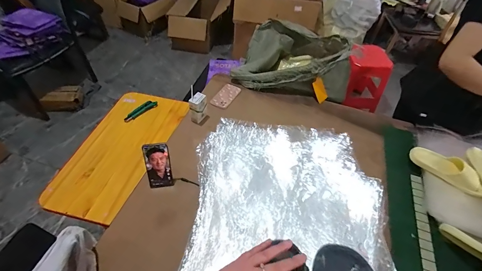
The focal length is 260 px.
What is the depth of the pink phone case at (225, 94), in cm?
120.2
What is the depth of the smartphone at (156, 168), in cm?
82.9
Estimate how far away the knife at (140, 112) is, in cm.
111.2
